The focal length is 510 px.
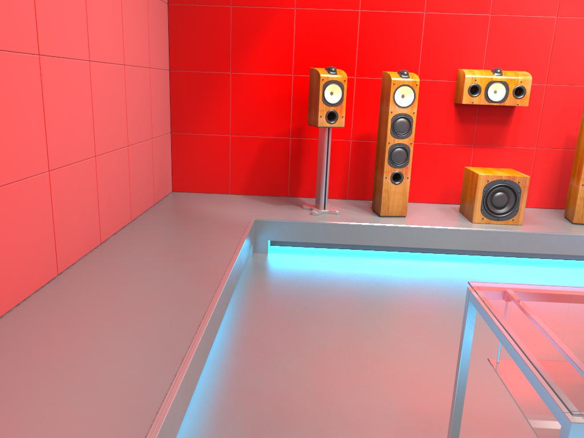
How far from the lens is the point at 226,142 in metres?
4.21

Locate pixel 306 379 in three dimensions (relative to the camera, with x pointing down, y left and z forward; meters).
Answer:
(0.66, -0.06, 2.08)

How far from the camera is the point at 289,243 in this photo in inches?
149

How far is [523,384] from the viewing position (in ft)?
4.04

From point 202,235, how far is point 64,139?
1018 mm

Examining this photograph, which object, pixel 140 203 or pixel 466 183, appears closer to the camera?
pixel 140 203

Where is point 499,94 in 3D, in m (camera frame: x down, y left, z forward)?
(-0.94, -1.57, 3.82)

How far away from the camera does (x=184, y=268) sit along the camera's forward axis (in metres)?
2.56

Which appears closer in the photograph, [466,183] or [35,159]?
[35,159]

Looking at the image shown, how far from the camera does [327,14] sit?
12.9 ft

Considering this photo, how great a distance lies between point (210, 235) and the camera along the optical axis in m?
3.13

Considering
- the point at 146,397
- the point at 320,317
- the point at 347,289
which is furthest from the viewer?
the point at 347,289

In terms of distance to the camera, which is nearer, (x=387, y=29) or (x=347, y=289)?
(x=347, y=289)

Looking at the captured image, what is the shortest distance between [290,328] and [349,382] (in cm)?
52

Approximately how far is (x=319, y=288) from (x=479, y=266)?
1242mm

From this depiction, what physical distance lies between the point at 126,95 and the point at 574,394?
2.98 m

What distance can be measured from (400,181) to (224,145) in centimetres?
149

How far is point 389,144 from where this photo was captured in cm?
360

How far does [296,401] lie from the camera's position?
1.93 meters

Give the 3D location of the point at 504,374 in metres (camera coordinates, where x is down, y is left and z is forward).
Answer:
(0.39, -0.53, 1.27)

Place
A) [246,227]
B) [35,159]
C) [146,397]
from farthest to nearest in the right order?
[246,227], [35,159], [146,397]

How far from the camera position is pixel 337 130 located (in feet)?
13.6

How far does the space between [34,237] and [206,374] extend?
95 centimetres
